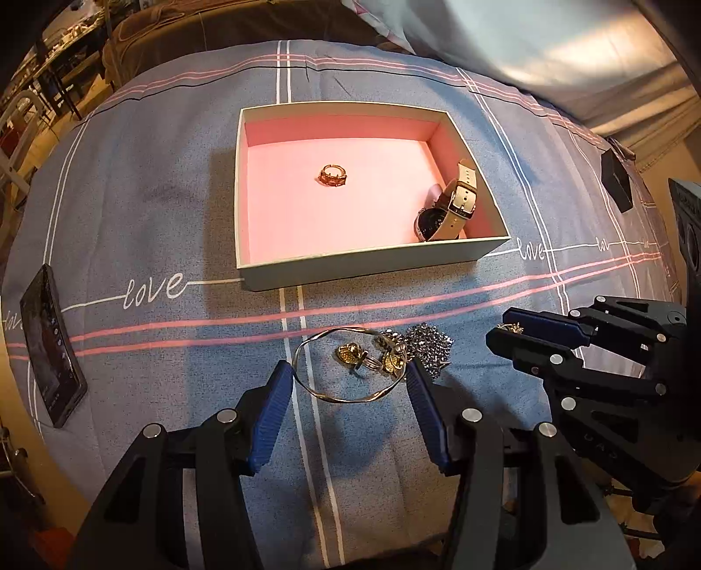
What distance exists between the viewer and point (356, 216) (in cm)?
21.7

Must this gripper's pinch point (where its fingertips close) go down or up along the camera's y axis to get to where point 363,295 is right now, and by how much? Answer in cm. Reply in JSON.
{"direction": "up", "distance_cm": 3.5}

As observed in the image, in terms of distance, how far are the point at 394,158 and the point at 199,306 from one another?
0.223m

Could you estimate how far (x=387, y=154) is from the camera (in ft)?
0.792

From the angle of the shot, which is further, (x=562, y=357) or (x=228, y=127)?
(x=228, y=127)

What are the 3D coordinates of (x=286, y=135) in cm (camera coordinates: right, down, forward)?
(-6.0, -15.1, 21.6)

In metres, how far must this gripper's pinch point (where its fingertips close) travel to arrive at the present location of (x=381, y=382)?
0.068

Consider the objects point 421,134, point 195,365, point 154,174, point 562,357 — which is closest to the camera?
point 562,357

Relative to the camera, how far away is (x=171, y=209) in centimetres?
18.9

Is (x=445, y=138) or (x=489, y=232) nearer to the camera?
(x=489, y=232)

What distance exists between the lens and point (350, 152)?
9.21 inches

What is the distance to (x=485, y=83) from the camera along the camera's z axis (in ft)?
1.079

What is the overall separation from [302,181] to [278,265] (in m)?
0.106

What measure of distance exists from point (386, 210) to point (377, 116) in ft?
0.315

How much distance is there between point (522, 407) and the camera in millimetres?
195

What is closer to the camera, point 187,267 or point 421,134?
point 187,267

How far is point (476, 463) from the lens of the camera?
5.6 cm

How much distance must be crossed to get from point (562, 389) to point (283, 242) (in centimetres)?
20.2

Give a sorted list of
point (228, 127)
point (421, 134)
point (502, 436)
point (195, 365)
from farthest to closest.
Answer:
point (421, 134), point (228, 127), point (195, 365), point (502, 436)

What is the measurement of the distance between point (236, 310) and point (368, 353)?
0.100m

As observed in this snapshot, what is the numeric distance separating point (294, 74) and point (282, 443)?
15.41 inches

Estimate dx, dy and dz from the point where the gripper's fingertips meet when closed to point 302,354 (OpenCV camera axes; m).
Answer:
(-0.033, 0.007, 0.052)

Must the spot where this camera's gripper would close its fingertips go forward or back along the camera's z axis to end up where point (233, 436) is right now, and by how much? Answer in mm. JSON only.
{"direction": "back", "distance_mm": 63}

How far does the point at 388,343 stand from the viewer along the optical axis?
7.71 inches

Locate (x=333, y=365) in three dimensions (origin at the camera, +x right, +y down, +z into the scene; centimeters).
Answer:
(-1.2, 4.9, 18.4)

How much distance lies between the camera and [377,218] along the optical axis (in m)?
0.220

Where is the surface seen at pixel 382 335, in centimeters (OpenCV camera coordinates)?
(2.4, 3.0, 19.7)
